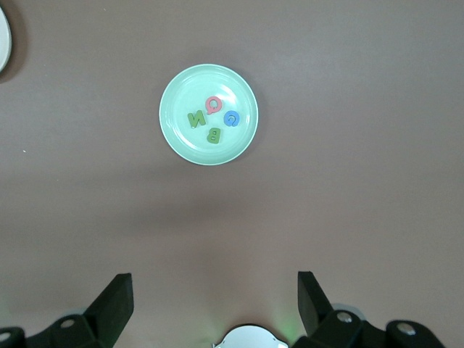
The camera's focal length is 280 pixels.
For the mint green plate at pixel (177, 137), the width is 200 millimetres.
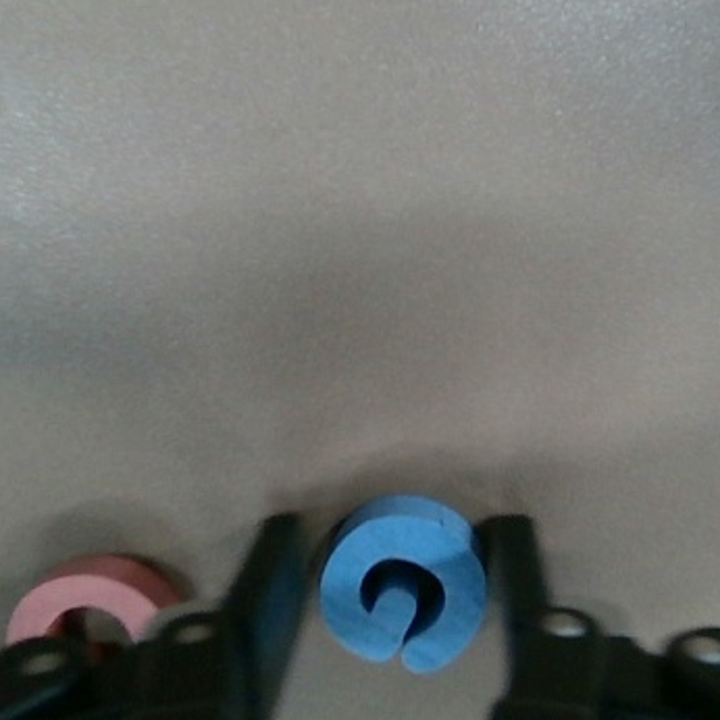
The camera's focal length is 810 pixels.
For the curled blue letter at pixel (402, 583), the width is 30 millimetres.
